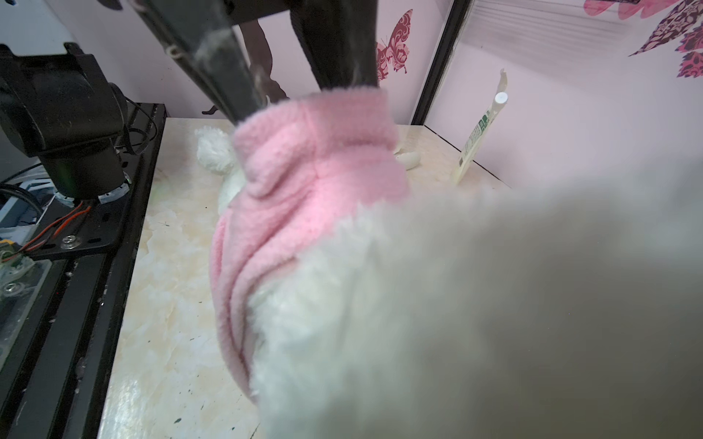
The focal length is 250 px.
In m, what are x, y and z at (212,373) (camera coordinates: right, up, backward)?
(-0.106, -0.128, -0.203)

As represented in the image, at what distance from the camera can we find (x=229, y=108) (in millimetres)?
62

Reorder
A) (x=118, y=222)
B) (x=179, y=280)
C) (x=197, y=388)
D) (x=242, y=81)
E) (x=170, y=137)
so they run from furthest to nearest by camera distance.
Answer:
(x=170, y=137) → (x=118, y=222) → (x=179, y=280) → (x=197, y=388) → (x=242, y=81)

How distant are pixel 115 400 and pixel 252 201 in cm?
22.5

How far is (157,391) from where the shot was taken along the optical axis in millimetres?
188

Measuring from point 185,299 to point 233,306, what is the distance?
8.37 inches

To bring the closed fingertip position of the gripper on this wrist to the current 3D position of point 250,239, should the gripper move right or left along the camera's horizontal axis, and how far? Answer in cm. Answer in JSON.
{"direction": "left", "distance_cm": 2.4}

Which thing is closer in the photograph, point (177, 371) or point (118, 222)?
point (177, 371)

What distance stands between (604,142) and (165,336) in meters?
0.74

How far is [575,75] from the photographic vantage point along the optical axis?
49.7 centimetres

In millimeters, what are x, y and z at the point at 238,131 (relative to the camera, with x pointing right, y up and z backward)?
(-26, 18, -62)

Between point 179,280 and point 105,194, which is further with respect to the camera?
point 105,194

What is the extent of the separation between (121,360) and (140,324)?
0.03 m

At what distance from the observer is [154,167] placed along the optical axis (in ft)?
1.27

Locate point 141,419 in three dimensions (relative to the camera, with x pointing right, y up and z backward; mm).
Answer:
(-142, -141, -176)

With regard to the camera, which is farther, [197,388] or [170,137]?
[170,137]

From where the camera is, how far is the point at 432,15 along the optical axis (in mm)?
671

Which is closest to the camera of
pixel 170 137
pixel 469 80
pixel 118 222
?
pixel 118 222

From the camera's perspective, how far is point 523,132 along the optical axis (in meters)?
0.59

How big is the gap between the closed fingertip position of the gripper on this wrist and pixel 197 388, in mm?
171

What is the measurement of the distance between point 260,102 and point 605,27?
2.298ft

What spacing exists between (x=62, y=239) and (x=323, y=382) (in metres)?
0.35

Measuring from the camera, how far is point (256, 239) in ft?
0.23

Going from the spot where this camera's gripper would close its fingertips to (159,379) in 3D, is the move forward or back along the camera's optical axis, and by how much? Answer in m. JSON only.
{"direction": "forward", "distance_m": 0.099}

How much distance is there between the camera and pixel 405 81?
75.5 cm

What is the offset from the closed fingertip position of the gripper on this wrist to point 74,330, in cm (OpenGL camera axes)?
(-22.0, -4.6, -11.1)

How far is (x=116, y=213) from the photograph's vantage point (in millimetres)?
289
